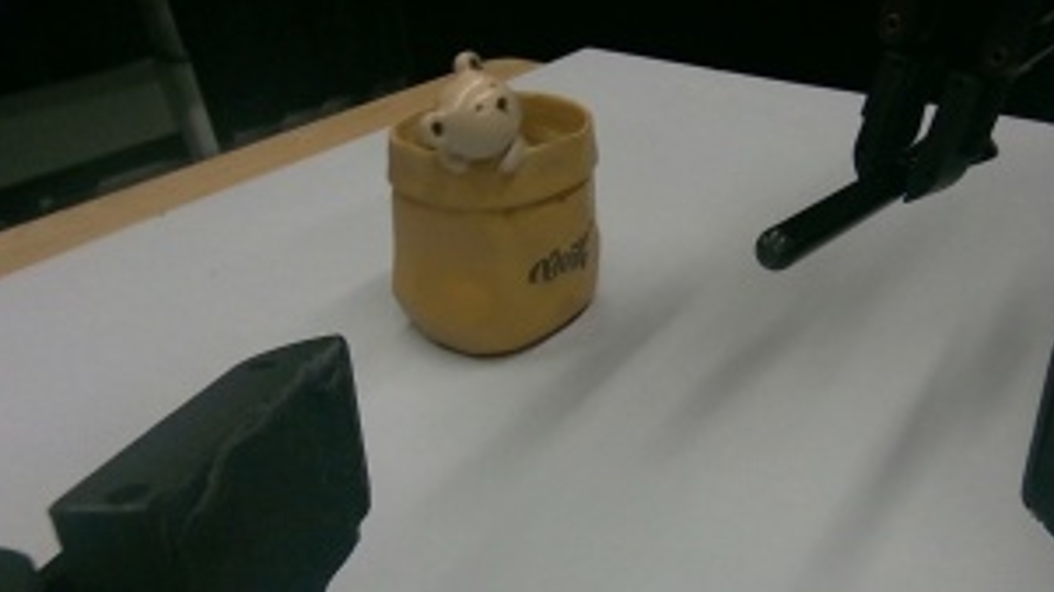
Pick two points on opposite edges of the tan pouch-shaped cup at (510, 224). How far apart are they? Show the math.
True size ≈ 7.7 cm
Opposite edges: (393, 224), (597, 224)
Apparent size = 597 − 393 = 204 px
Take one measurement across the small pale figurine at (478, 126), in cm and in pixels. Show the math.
True size ≈ 3.2 cm
Opposite edges: (443, 91), (517, 165)
Apparent size = √((517 − 443)² + (165 − 91)²) = 105 px
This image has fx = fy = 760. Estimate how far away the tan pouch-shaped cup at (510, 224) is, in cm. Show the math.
Depth = focal length × true size / apparent size = 760 × 7.7 / 204 = 28.7 cm
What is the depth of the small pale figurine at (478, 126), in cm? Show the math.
Depth = focal length × true size / apparent size = 760 × 3.2 / 105 = 23.2 cm
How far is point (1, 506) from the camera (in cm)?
23.3
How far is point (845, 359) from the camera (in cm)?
30.2
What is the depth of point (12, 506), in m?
0.233
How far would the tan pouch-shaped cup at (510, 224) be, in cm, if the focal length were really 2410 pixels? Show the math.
Depth = focal length × true size / apparent size = 2410 × 7.7 / 204 = 91.0 cm
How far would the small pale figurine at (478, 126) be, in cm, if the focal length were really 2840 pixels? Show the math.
Depth = focal length × true size / apparent size = 2840 × 3.2 / 105 = 86.6 cm
